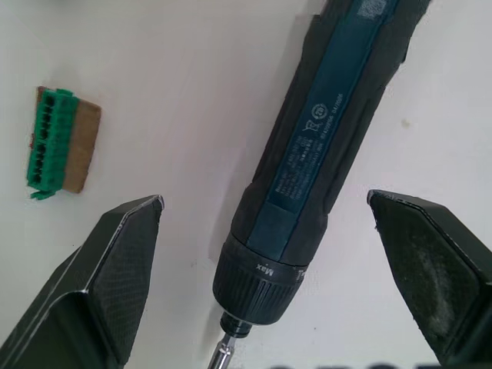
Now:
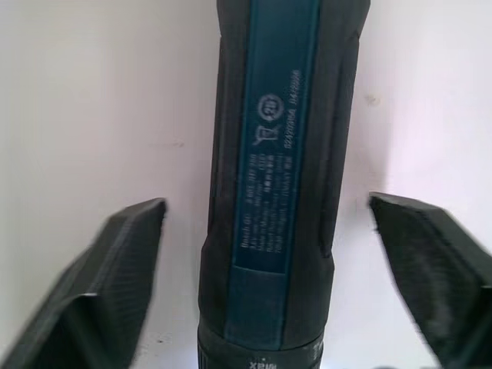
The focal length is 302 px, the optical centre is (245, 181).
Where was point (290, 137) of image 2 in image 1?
moved
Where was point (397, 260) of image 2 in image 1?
on the gripper
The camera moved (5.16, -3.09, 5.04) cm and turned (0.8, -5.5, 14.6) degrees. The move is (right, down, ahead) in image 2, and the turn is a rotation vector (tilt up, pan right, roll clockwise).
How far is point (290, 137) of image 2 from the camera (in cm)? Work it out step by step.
Same point in image 1: it moved, so can't triangulate
Estimated depth ≈ 7.0 cm
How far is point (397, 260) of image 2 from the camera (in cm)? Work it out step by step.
Same point in image 1: it moves with the camera, so can't triangulate
Estimated depth ≈ 8.4 cm
